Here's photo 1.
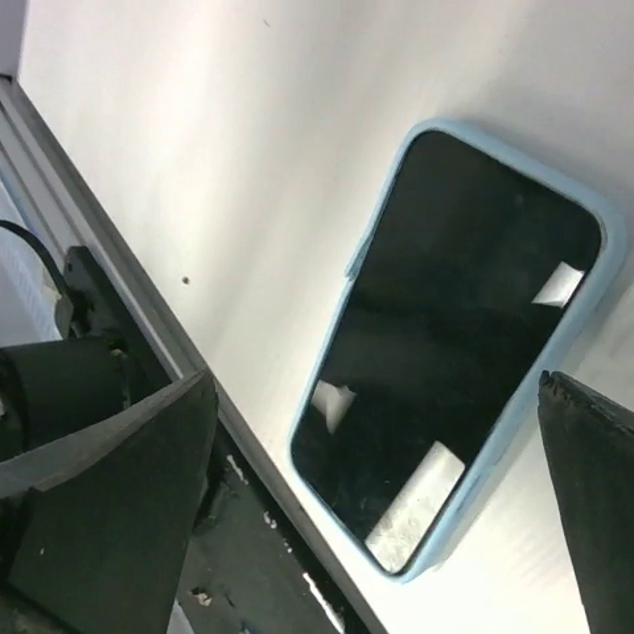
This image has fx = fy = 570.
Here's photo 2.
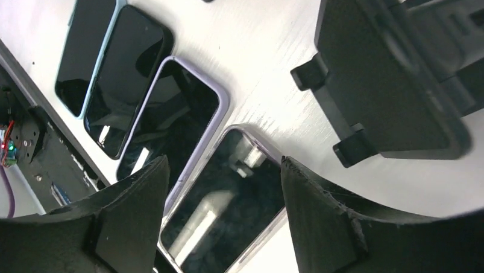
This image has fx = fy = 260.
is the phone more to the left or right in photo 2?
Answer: left
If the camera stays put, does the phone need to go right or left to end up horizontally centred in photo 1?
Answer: left
